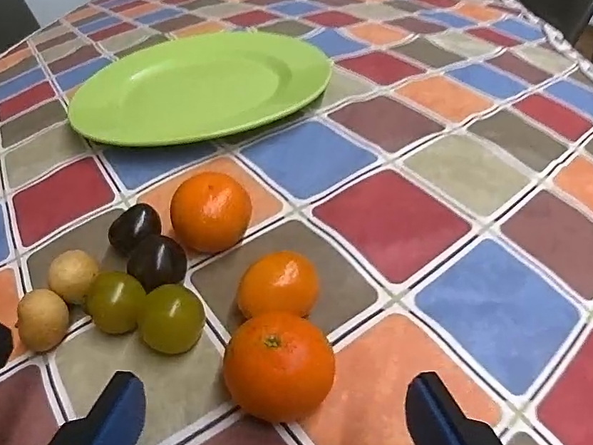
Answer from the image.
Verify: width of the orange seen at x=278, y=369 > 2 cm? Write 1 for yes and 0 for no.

1

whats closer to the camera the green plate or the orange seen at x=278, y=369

the orange

